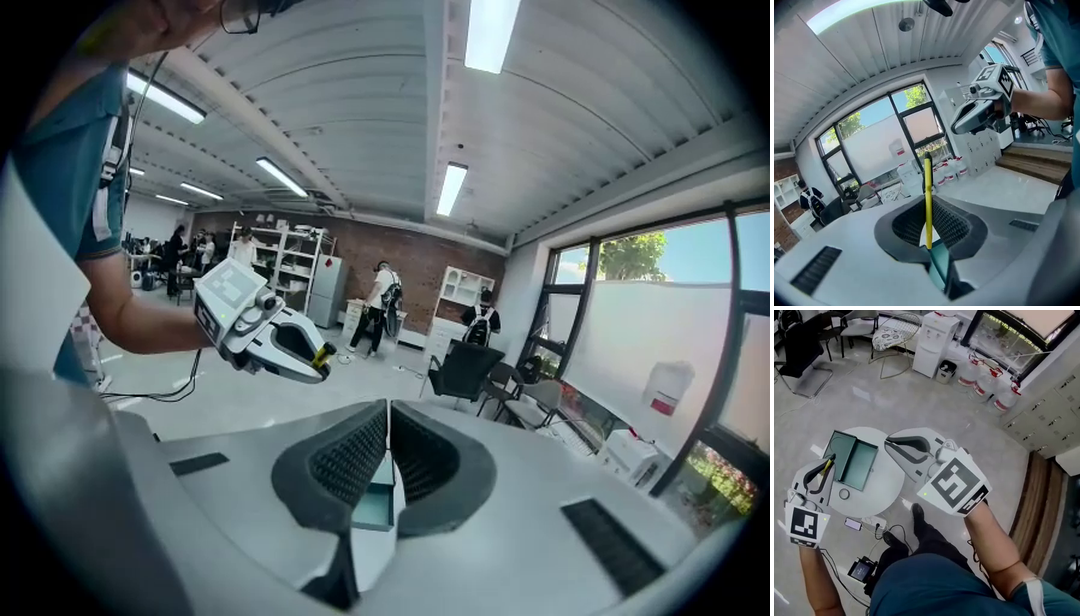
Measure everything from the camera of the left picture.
From this vantage point, how far off is pixel (268, 251)? In feet, please. Round it. Leave out the unit.
Answer:
15
From this vantage point, how far off is pixel (258, 193)? In feet, please. Round it. Leave out the unit.
Answer:
14
From this vantage point, how far off is pixel (297, 207)? In feet, please. Round it. Leave out the unit.
Answer:
15
From this vantage point, how far off is pixel (425, 176)? In feet, please. Round it. Leave out the unit.
Answer:
9
From this vantage point, how far off is pixel (544, 247)? In feet, please. Round it. Leave out the unit.
Answer:
10
From this vantage point, how far off is pixel (535, 343)? In feet, please. Round it. Leave out the unit.
Answer:
10
What distance is there between pixel (425, 176) and pixel (268, 251)? In feet, please. Round it. Leave out the unit.
Answer:
15
Depth to pixel (268, 248), please. In feet, please. Round it. Leave out the unit.
Answer:
15
